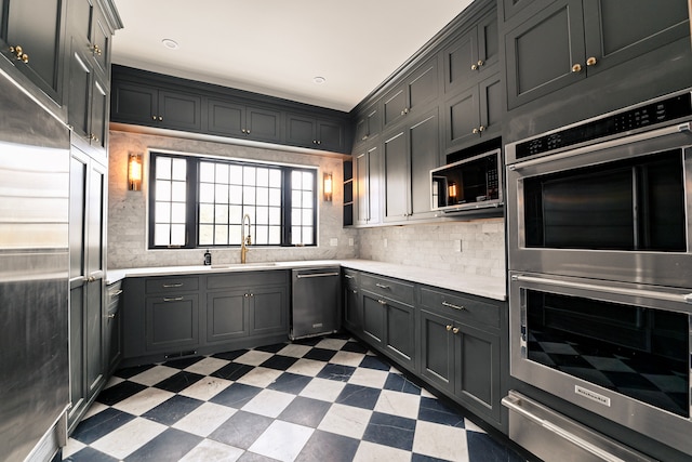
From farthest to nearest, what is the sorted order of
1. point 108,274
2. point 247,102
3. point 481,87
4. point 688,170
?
point 247,102 > point 108,274 > point 481,87 > point 688,170

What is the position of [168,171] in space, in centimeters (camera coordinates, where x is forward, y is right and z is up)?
(354, -211, 71)

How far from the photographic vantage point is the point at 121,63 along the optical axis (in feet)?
9.86

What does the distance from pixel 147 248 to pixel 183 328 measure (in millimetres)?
1063

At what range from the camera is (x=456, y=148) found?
240 centimetres

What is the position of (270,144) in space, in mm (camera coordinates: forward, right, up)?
(3756, -946, 1089)

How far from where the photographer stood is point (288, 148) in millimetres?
3947

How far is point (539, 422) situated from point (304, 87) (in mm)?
3664

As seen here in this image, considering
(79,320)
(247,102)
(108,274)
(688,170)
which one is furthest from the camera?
(247,102)

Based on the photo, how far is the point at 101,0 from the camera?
6.81ft

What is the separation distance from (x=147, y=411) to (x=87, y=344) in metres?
0.62

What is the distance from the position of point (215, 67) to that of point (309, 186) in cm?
184

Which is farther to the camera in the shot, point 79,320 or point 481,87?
point 481,87

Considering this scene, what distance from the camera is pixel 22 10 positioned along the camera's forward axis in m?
1.22

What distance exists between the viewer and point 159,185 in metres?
3.50

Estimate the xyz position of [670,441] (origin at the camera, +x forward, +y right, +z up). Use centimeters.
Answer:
(106, 116, -75)

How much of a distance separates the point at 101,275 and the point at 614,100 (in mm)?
3156

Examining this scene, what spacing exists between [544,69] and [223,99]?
3186 millimetres

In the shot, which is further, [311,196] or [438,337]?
[311,196]

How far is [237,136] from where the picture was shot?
3.52 meters

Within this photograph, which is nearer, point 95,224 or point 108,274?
point 95,224

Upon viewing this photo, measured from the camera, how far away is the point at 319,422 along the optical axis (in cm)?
199

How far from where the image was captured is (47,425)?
1316 mm
